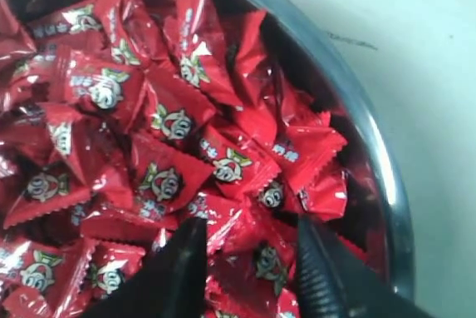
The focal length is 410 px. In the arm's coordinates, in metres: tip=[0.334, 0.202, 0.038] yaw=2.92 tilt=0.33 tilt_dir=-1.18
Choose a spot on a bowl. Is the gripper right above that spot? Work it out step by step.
Bowl: at (376, 220)
Where the gripper would land: (269, 213)
Offset right in the picture ≈ 0.038 m
Offset up in the picture ≈ 0.003 m
Picture right, in the arm's axes = (cos(yaw), sin(yaw)) = (cos(2.92), sin(2.92)) = (-0.976, 0.220)
Picture up, in the arm's axes = (-sin(yaw), cos(yaw)) = (-0.220, -0.976)
Move = offset right × picture right + offset up × picture up = 0.038 × (-0.976, 0.220) + 0.003 × (-0.220, -0.976) = (-0.038, 0.005) m
Goal = tip + move = (0.334, 0.202) + (-0.038, 0.005) = (0.296, 0.207) m
Distance to move = √((-0.038)² + 0.005²) = 0.038 m
Lined up (within 0.02 m)? 0.038 ≥ 0.02, so no
